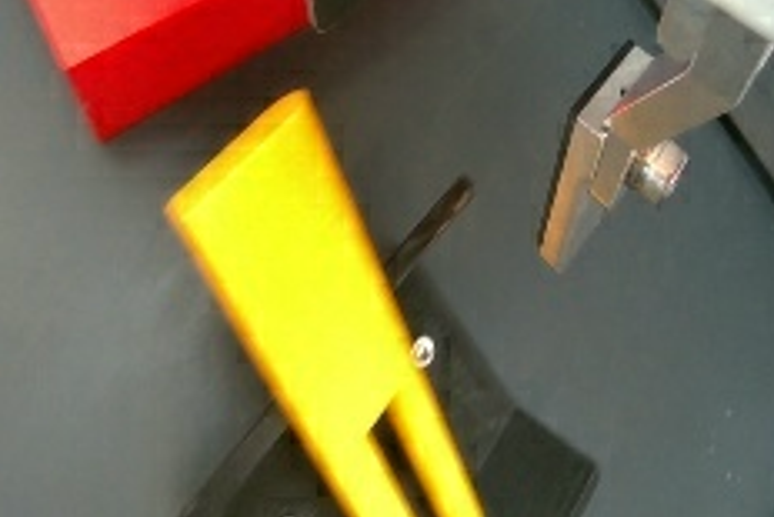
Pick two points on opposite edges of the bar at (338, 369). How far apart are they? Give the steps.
Real span ≈ 4.4 cm
Endpoints: (274, 397), (409, 339)
Span in the image = √((409 − 274)² + (397 − 339)²) = 147 px
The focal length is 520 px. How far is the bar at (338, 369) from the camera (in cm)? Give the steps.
Distance = focal length × real span / span in the image = 520 × 4.4 / 147 = 15.6 cm
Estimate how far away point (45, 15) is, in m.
0.168
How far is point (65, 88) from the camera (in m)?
0.212
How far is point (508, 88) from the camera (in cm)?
28.3
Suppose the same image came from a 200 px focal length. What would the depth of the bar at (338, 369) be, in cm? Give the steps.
Distance = focal length × real span / span in the image = 200 × 4.4 / 147 = 6.0 cm
